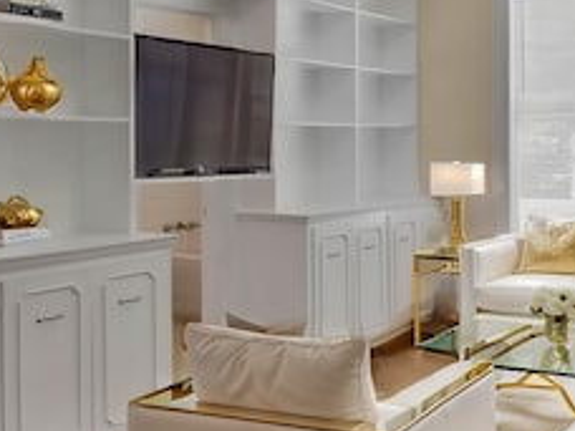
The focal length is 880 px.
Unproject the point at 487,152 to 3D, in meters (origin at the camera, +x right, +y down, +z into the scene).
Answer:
(1.45, -0.45, 6.21)

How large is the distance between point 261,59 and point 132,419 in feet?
9.57

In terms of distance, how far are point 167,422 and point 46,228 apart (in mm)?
1959

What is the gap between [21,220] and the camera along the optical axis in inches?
153

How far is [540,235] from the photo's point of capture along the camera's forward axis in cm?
542

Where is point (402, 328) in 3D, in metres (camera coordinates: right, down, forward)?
(0.80, 0.78, 6.09)

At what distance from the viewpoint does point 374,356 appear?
5.65 meters

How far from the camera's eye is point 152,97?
4.47m

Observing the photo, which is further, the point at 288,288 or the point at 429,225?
the point at 429,225

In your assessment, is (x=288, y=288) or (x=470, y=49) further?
(x=470, y=49)

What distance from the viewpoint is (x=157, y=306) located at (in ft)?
13.9

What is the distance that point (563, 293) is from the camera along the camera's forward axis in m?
4.04

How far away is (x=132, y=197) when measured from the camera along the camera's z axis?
429cm

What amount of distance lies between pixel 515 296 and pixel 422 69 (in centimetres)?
217

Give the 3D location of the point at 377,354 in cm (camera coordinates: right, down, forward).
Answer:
(59, 88, 570)

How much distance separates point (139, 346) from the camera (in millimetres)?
4154

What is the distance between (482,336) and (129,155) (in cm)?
191

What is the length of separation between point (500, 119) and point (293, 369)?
4112 millimetres

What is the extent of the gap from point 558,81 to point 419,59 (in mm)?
1104

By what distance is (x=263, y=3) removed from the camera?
527 cm

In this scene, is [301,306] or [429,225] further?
[429,225]
